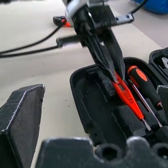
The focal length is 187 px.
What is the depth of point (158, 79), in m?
0.295
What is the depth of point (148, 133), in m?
0.236
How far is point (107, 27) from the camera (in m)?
0.249
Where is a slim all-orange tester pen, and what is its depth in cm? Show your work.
Location: (128, 96)
Edges: (116, 81), (150, 129)
Apparent size = √((150 - 116)² + (129 - 81)²) = 59 px
True size ≈ 8.3 cm
Depth = focal length × true size / apparent size = 187 × 8.3 / 59 = 26.3 cm
